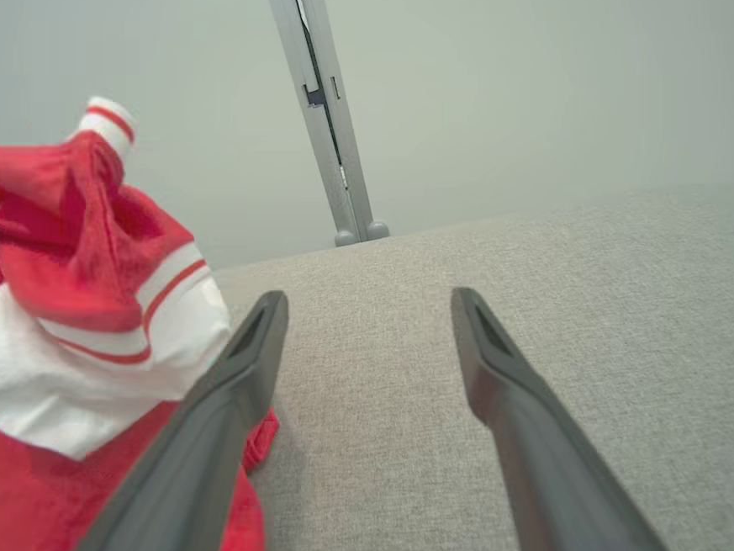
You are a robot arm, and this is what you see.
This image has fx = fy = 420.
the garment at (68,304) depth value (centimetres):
12.9
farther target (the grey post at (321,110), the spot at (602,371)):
grey post at (321,110)
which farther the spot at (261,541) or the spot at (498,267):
spot at (498,267)
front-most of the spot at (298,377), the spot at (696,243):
spot at (298,377)
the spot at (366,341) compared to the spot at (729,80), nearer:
spot at (366,341)
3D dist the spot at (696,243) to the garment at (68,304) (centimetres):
39.7
